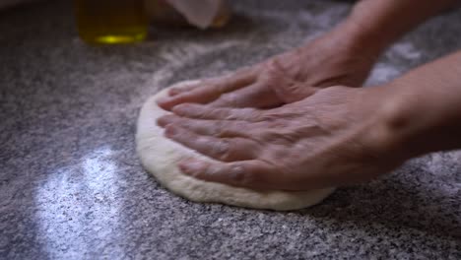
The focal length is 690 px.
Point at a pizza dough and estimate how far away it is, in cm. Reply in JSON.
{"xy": [193, 187], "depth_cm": 52.4}
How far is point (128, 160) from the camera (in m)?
0.570
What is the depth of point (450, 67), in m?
0.458
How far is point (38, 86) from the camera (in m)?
0.667
